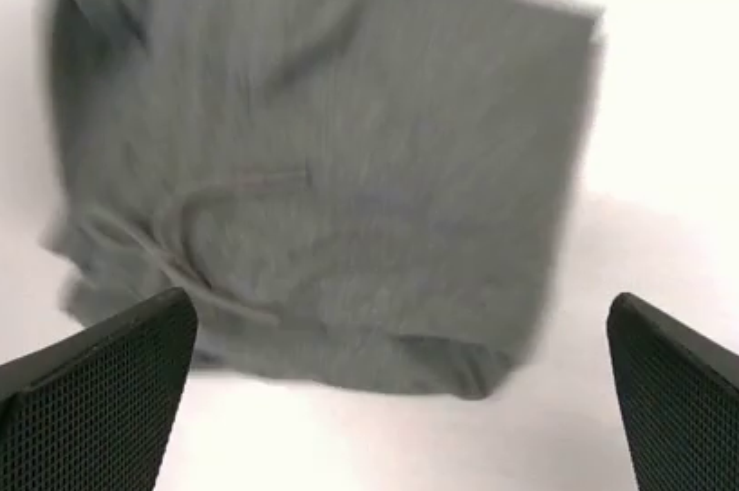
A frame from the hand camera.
Q: lateral offset of the soft knit fabric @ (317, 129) from the end effector's fingertips. 4.6 centimetres left
The soft knit fabric — how far ahead of the fingertips along the approach axis? 16.2 centimetres
